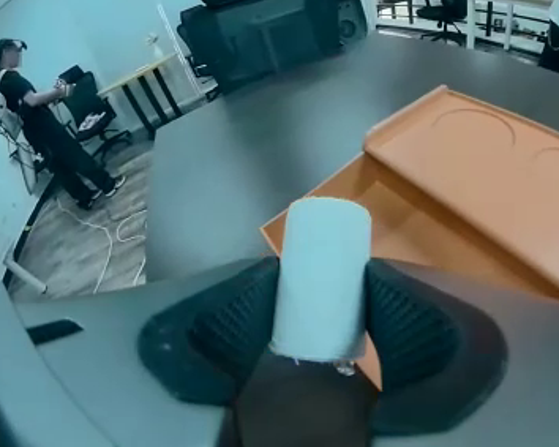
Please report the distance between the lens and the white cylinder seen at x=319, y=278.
Somewhere near 10.9 centimeters.

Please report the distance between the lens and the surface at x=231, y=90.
Somewhere near 72.3 centimeters.

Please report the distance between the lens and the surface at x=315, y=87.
Somewhere near 47.3 centimeters.

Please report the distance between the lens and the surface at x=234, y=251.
Somewhere near 28.7 centimeters.

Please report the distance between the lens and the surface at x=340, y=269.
Somewhere near 10.8 centimeters.

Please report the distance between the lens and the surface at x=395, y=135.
Somewhere near 20.6 centimeters.

